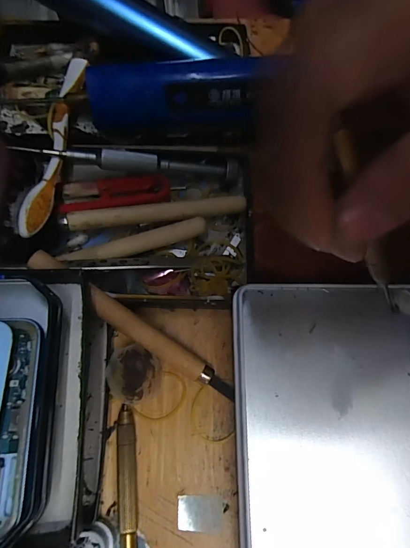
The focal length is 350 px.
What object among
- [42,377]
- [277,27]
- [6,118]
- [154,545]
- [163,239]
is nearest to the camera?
[42,377]

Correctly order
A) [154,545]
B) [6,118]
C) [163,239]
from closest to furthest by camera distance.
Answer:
[154,545] → [163,239] → [6,118]

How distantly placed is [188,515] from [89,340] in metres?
0.098

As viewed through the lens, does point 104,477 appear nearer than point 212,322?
Yes

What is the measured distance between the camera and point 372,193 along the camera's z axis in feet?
0.378

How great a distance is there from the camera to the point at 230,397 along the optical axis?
0.184m

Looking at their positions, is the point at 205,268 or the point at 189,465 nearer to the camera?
the point at 189,465

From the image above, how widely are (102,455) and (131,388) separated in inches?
1.37

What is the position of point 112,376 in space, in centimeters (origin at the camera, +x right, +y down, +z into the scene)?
(-4.5, 5.0, 17.4)

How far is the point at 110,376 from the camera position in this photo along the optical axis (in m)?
0.174

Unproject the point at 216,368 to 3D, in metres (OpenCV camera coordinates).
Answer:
(0.006, 0.051, 0.190)

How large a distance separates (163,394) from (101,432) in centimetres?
3.5

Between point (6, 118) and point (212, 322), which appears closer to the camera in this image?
point (212, 322)

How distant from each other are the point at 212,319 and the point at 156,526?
0.101 meters

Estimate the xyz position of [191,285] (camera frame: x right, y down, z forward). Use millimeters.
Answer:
(-8, 6, 201)

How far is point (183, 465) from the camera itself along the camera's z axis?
0.173 metres

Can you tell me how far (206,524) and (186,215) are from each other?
0.517 ft

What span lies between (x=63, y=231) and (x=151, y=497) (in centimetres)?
14.4

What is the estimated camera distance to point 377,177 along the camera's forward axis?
114 millimetres

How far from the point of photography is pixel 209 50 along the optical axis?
228 mm

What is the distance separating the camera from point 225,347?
19.6 cm

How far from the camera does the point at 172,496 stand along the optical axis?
16.8cm

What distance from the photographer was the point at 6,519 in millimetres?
116
